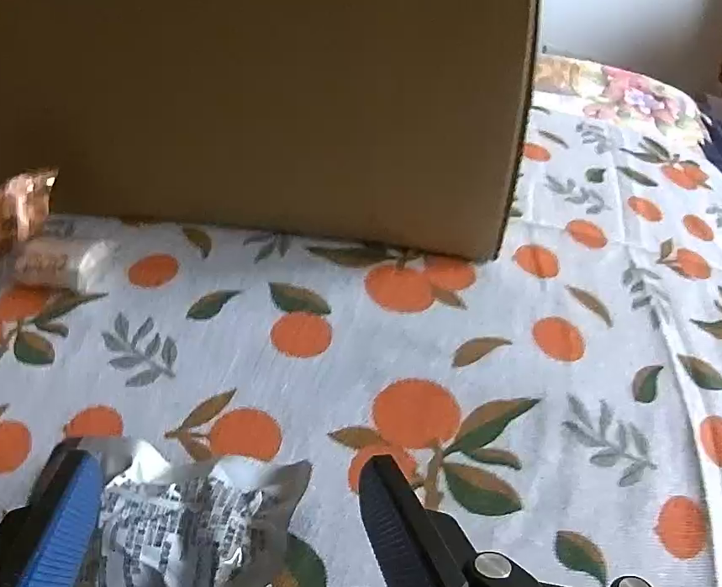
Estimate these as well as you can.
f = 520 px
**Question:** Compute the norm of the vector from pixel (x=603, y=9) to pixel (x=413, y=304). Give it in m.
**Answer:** 1.973 m

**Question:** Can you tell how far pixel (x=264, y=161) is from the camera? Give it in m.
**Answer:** 0.186 m

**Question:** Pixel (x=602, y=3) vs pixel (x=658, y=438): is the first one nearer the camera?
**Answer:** No

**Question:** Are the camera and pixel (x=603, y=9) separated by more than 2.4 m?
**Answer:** No

